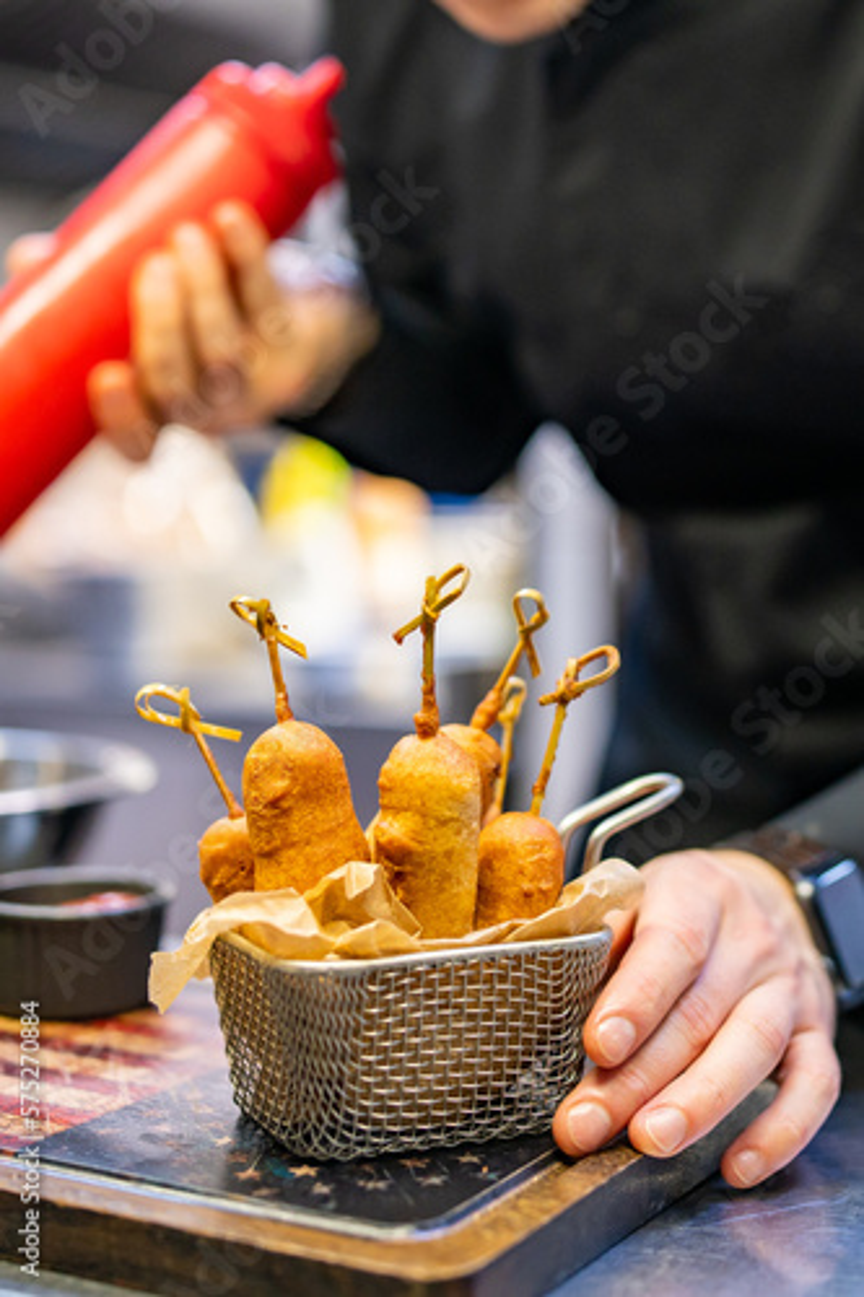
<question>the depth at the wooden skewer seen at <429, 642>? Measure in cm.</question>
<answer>69.4 cm from the camera.</answer>
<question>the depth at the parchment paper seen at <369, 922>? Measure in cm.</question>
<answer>69.1 cm from the camera.</answer>
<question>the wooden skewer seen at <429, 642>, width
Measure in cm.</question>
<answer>About 1.3 cm, judging by the image.</answer>
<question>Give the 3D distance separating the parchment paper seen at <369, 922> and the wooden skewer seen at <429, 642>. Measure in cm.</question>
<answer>My estimate is 8.8 cm.</answer>
